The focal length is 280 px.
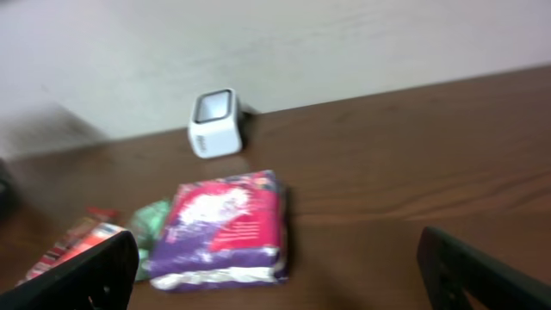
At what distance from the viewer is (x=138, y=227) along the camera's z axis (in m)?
0.326

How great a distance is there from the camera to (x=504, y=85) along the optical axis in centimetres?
47.3

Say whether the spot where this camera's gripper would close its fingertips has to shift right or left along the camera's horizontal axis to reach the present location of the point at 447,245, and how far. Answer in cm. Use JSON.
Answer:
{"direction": "right", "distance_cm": 5.0}

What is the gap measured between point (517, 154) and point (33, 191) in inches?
33.62

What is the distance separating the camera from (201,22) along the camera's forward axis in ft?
1.768

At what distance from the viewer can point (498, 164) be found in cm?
32.4

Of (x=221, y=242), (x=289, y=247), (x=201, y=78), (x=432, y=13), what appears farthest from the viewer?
(x=201, y=78)

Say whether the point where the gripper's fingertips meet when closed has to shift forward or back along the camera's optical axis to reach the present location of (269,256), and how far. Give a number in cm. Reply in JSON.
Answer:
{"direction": "forward", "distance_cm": 14.7}

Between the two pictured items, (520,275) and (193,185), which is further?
(193,185)

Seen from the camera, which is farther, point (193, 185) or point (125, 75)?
point (125, 75)

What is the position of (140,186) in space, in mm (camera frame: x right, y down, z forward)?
(-236, 58, 497)

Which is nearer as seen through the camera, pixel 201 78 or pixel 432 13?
pixel 432 13

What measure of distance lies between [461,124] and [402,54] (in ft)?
0.614

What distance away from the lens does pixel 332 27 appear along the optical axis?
514 millimetres

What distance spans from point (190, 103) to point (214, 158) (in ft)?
0.632

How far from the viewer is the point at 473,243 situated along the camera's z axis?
0.252 meters

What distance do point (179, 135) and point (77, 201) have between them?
239mm

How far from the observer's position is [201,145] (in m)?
0.499

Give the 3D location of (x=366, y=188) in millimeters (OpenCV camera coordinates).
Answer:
(116, 43, 348)

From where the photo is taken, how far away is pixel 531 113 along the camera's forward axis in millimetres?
390

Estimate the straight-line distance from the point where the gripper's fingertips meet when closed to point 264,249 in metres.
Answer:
0.156

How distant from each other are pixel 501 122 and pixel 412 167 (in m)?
0.158

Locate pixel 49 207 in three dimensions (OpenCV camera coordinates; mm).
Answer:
(-416, 101, 516)

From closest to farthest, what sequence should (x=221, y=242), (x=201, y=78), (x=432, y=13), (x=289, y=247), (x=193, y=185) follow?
(x=221, y=242)
(x=289, y=247)
(x=193, y=185)
(x=432, y=13)
(x=201, y=78)

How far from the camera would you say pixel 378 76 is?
553 millimetres

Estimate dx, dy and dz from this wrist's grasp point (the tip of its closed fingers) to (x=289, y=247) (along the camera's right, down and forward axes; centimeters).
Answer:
(1.8, 6.6, 20.6)

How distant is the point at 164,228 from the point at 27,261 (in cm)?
27.3
